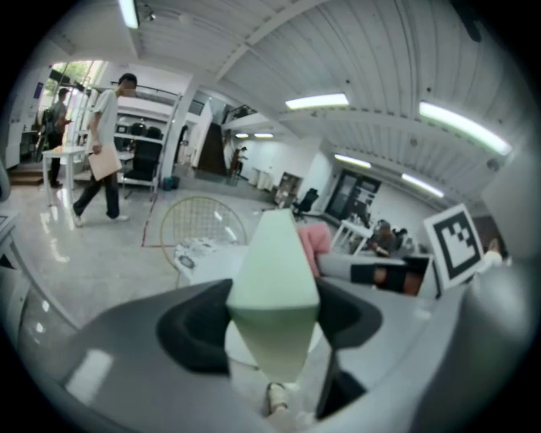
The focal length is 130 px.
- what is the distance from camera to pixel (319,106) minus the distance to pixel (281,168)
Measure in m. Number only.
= -2.34
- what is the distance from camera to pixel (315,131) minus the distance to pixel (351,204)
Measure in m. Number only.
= -1.49
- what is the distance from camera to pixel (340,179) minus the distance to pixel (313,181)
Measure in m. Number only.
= 1.02
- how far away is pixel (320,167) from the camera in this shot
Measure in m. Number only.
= 4.05
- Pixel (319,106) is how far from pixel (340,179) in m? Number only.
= 3.74
